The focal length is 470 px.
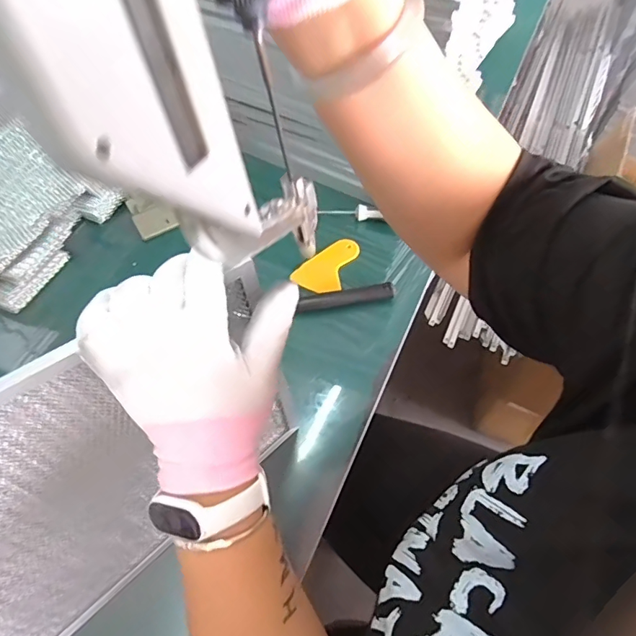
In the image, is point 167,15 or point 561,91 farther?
point 561,91

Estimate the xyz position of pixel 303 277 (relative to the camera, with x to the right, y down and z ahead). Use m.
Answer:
(-0.020, -0.053, 0.621)

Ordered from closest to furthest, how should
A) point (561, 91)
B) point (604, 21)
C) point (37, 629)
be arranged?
point (37, 629) → point (561, 91) → point (604, 21)

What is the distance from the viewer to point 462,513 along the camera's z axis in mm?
299

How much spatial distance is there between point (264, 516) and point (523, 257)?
0.753ft

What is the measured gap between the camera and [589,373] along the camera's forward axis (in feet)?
0.90

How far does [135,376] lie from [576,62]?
1378 mm

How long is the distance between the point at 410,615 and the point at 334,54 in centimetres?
32.1

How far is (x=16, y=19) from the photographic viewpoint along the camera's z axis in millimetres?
110

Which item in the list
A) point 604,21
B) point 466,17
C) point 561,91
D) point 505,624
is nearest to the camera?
point 505,624

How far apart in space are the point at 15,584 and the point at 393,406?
111.8 centimetres

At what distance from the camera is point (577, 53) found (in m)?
1.20

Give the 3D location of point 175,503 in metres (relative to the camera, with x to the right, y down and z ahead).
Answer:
(-0.084, 0.109, 0.275)

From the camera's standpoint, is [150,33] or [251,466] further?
[251,466]

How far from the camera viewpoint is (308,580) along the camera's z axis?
101.1 cm

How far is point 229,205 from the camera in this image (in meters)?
0.19

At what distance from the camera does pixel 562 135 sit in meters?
1.03

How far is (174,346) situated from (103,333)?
0.04 meters

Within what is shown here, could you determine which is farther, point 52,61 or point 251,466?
point 251,466

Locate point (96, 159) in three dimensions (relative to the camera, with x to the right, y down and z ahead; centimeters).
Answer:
(-6.3, -4.5, 13.3)

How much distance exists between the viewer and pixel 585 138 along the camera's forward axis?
1.03 metres

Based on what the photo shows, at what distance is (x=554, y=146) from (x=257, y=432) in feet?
3.41

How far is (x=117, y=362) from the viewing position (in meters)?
0.26
